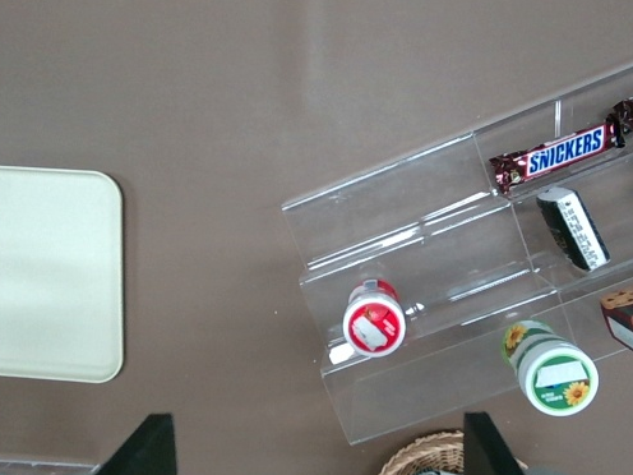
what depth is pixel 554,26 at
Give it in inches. That's 20.8 inches.
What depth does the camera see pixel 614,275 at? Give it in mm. Close to 488 millimetres.
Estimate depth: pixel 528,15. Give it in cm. It's roughly 52.8 centimetres from the lens.
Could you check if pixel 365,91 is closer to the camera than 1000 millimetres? Yes.
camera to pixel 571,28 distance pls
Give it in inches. I'd say 20.7 inches.
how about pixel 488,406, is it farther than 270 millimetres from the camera Yes.
